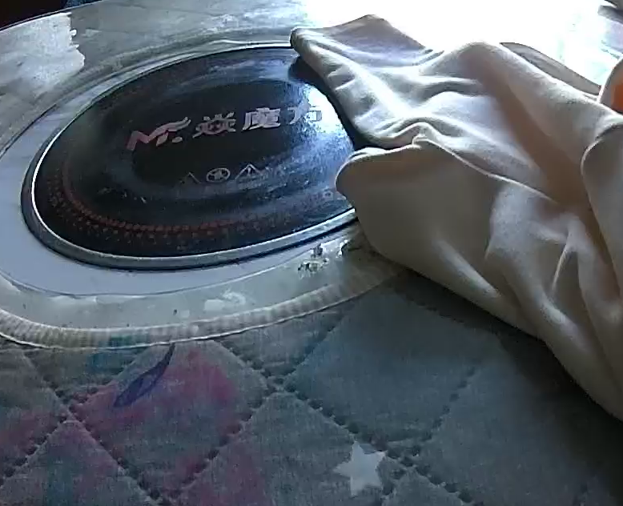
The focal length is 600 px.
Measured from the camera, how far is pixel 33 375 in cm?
20.6

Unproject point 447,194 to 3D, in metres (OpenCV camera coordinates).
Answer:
(0.051, -0.023, 0.223)

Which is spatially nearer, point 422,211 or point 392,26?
point 422,211

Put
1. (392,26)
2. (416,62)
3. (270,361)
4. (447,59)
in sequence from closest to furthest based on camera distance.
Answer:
(270,361) → (447,59) → (416,62) → (392,26)

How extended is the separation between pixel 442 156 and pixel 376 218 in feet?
0.116

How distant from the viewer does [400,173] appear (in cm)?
22.8

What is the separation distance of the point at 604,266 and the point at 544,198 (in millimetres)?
50

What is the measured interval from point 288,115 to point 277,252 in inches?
4.69

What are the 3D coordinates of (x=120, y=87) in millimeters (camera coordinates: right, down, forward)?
(-136, -119, 395)

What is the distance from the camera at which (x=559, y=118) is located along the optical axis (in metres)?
0.223

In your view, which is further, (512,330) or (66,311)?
(66,311)

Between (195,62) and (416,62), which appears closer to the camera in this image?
(416,62)

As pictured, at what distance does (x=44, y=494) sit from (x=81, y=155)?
21.5 cm

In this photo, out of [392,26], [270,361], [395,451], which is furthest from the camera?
[392,26]

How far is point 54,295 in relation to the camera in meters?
0.241

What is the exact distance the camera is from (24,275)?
256 mm

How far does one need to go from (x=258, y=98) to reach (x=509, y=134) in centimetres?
16.2

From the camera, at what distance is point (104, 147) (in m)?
0.334

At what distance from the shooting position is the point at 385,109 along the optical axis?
0.307 metres

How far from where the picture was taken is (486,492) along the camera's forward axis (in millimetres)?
156

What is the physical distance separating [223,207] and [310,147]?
0.197 feet

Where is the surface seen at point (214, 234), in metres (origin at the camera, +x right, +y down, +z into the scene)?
(-0.043, -0.009, 0.260)

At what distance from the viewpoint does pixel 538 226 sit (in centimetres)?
20.8
